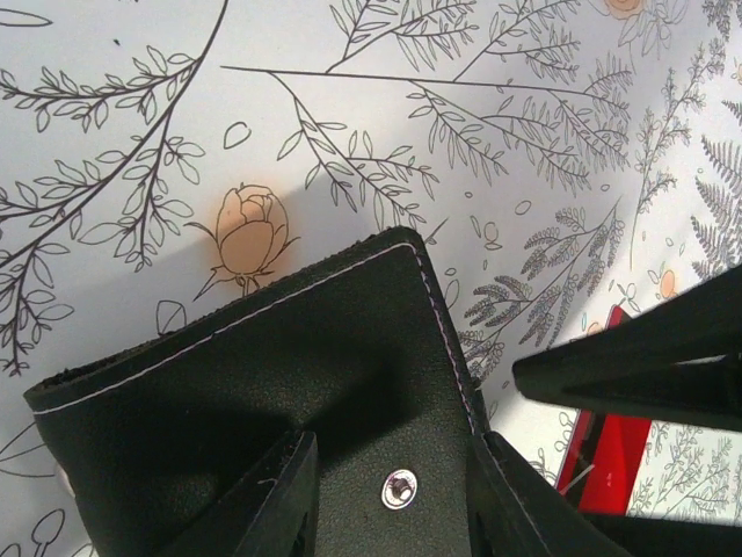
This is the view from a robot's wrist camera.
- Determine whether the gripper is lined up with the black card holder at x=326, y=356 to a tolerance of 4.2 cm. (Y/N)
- Y
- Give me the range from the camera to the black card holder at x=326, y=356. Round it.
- approximately 10 cm
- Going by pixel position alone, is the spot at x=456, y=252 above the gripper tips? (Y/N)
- Y
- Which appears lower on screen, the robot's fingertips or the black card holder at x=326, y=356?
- the robot's fingertips
